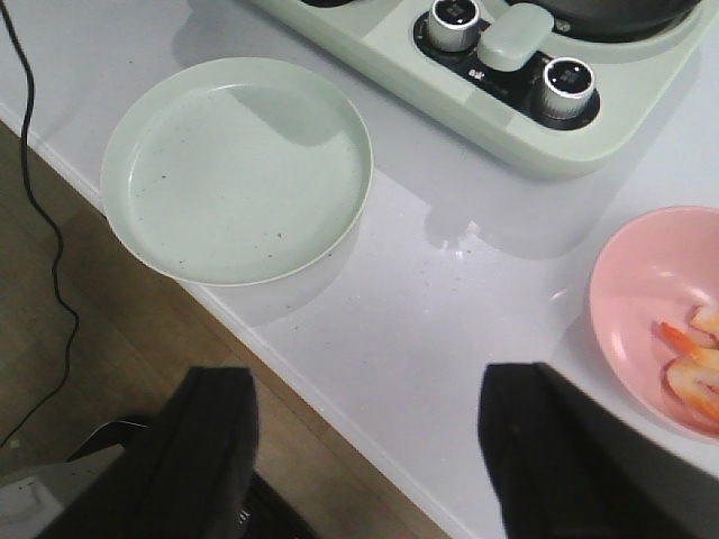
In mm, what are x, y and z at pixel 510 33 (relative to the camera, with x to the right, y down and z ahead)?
(90, -130, 324)

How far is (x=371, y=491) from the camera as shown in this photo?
1015 millimetres

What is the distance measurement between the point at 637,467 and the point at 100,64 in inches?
19.00

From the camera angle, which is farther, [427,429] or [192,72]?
[192,72]

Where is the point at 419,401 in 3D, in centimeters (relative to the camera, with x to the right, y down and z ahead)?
(3.9, 8.9, 33.9)

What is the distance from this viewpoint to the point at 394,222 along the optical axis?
389 mm

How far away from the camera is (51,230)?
1242mm

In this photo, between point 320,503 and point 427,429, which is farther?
point 320,503

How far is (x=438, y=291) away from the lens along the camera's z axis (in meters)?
0.368

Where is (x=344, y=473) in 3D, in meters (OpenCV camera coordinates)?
(-0.022, 0.401, 1.028)

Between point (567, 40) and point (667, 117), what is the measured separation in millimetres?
114

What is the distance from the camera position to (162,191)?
392 mm

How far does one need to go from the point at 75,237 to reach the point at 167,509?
1304mm

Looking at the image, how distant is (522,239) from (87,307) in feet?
3.431

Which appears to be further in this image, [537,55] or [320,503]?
[320,503]

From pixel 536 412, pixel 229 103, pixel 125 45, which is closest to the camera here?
pixel 536 412

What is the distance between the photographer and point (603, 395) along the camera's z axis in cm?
34.3

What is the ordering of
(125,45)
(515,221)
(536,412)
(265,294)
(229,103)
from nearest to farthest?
(536,412)
(265,294)
(515,221)
(229,103)
(125,45)

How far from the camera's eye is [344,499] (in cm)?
100.9

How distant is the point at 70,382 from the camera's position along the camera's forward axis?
110.5 centimetres

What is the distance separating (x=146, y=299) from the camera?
117.5 centimetres

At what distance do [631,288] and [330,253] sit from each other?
195mm

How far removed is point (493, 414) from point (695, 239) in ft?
0.976
